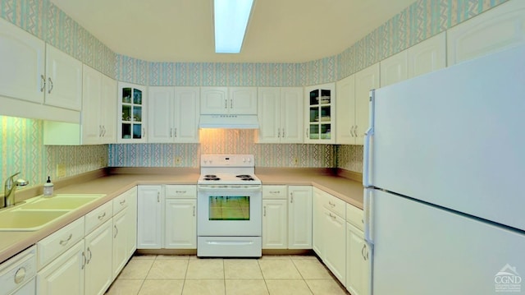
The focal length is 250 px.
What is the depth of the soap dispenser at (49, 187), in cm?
205.0
